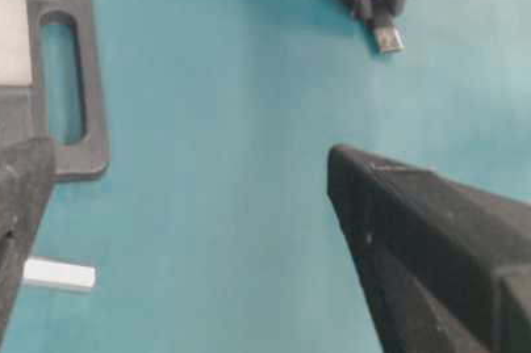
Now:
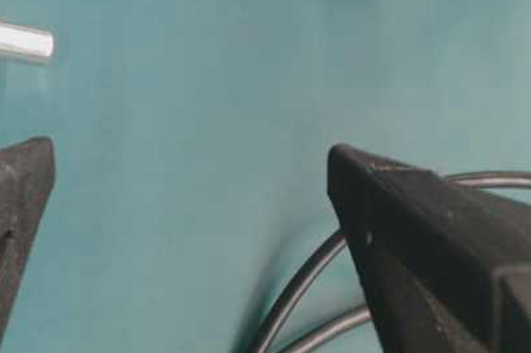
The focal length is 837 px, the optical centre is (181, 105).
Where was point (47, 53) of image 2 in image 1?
[90, 283]
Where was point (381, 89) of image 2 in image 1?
hidden
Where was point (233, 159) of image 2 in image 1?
out of view
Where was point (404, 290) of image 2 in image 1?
on the gripper
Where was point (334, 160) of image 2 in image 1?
on the gripper
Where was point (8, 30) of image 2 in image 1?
[59, 267]
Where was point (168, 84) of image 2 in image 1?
[191, 305]
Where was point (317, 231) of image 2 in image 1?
out of view
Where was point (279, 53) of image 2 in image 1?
[289, 277]
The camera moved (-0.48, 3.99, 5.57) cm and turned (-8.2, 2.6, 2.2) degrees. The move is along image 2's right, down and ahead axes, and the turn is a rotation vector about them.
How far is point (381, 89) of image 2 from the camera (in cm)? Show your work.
Match in image 1: hidden, so can't triangulate
Depth by eye ~ 31.8 cm
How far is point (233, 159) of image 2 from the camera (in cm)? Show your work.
Match in image 1: out of view, so can't triangulate
Depth by eye ~ 28.9 cm
